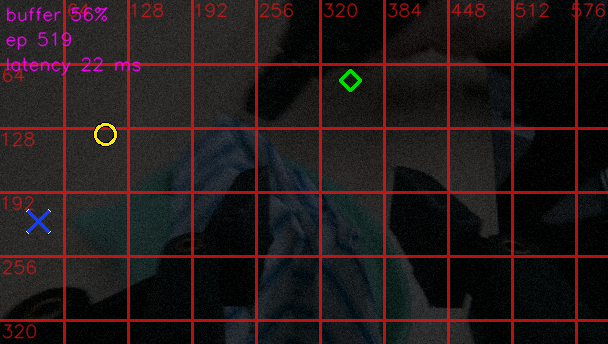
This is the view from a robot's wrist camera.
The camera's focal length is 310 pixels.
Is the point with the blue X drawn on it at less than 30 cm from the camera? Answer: yes
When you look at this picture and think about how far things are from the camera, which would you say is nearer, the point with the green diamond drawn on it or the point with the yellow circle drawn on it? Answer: the point with the yellow circle drawn on it
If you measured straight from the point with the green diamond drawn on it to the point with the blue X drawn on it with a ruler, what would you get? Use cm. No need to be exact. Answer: 25 cm
